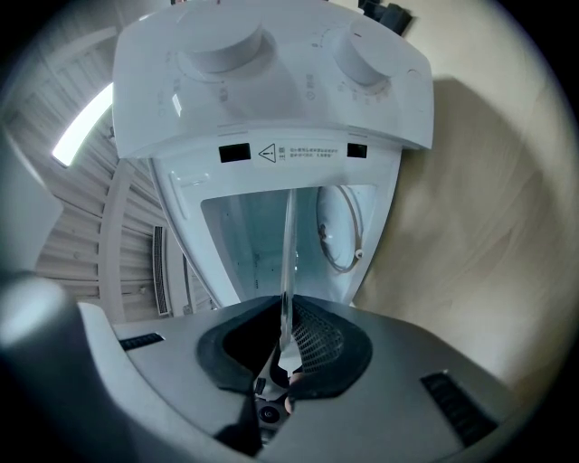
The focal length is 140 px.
Q1. I want to know how far the spot at pixel [411, 246] is from the camera.
A: 14.6 cm
B: 6.8 cm
A1. A: 14.6 cm

Q2. Estimate the camera's range to the spot at pixel [182, 309].
A: 407.8 cm
B: 279.1 cm
C: 191.1 cm
A2. C: 191.1 cm

Q3. Please tell me the depth of the spot at pixel [201, 233] as seen from the camera.
A: 7.5 cm
B: 11.2 cm
A3. B: 11.2 cm

Q4. What's the depth to the spot at pixel [399, 207]?
A: 32.4 cm
B: 7.6 cm
C: 15.7 cm
A4. C: 15.7 cm

Q5. In this picture, how far from the camera is the spot at pixel [305, 147]?
A: 9.5 cm
B: 14.7 cm
A5. A: 9.5 cm

